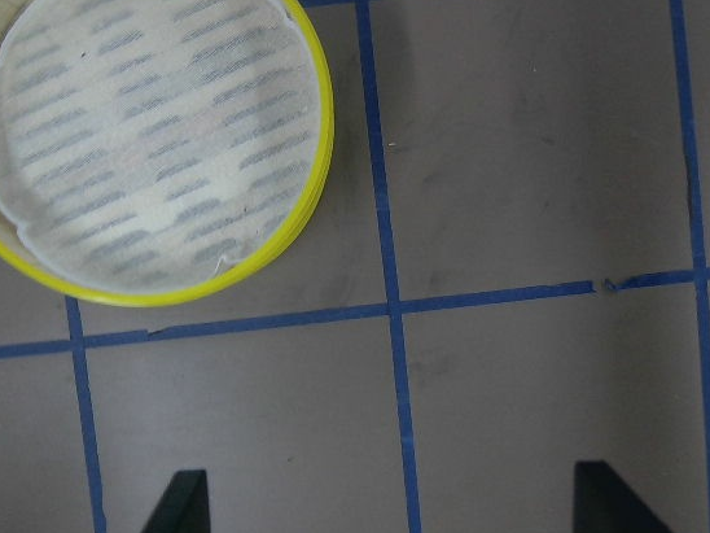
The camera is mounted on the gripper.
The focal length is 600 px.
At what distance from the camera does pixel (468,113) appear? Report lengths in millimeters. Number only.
454
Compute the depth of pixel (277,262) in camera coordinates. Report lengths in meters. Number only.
0.458
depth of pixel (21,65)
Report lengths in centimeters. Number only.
35.7
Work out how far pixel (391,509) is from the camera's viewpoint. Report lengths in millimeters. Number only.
474
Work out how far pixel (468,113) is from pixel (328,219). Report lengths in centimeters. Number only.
13.4
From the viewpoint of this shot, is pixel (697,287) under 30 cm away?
no
